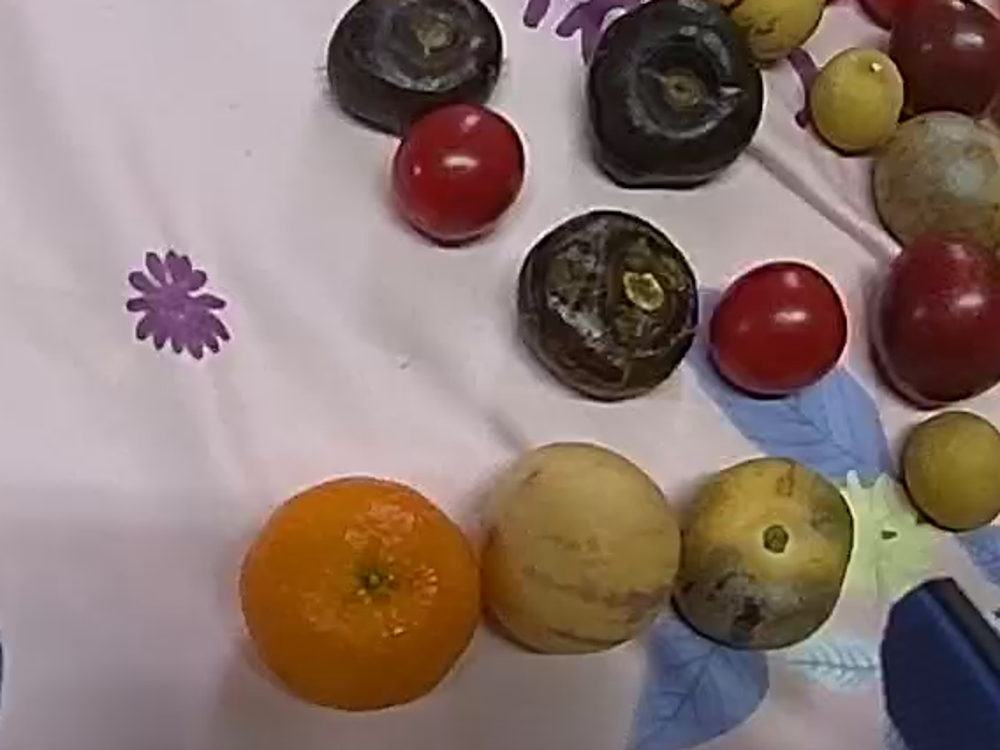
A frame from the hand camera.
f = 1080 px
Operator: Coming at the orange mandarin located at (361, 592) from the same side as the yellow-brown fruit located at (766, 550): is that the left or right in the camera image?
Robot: Right
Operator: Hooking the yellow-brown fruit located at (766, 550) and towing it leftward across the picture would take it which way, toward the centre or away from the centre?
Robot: Toward the centre
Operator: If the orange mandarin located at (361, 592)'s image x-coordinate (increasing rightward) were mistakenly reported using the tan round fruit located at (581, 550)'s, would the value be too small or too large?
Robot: Too large
